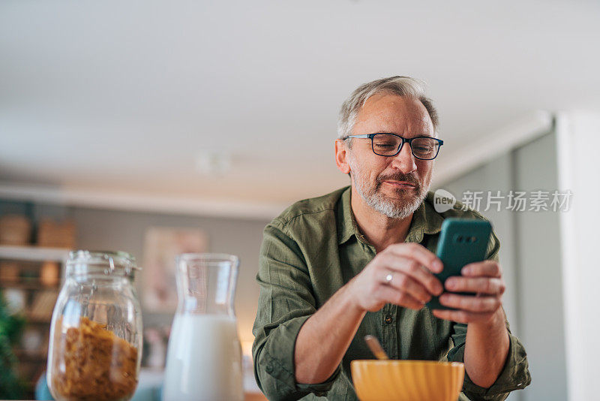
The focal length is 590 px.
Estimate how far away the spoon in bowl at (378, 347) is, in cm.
79.1
